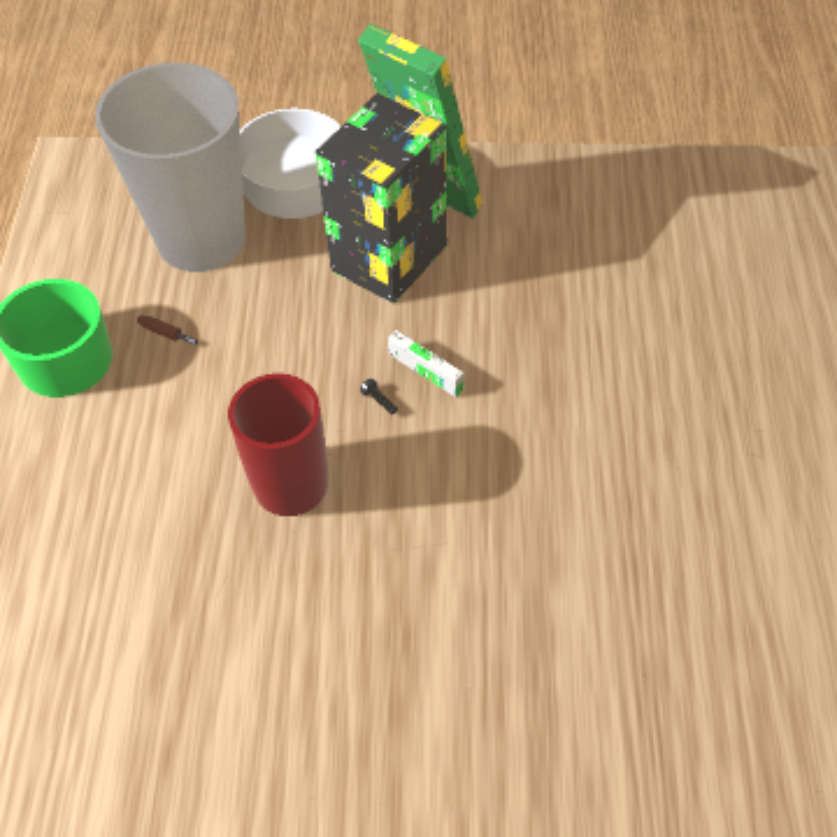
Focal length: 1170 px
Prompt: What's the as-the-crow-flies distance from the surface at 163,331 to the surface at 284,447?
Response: 7 inches

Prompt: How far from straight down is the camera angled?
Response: 34 degrees

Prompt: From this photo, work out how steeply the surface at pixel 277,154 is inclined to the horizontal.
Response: 0 degrees

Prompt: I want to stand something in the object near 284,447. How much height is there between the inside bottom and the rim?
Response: 3 inches

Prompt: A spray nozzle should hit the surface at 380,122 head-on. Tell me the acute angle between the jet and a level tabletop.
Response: 90 degrees

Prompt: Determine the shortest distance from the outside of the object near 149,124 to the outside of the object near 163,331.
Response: 2 inches

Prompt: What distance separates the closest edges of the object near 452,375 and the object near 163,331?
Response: 5 inches

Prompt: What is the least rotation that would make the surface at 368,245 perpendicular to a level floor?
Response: 0 degrees

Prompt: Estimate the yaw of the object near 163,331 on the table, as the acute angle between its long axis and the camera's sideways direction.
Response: 27 degrees

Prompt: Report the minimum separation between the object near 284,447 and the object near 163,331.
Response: 4 inches

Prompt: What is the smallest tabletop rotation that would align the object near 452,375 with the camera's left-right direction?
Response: 39 degrees

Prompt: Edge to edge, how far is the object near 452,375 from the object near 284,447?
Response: 3 inches

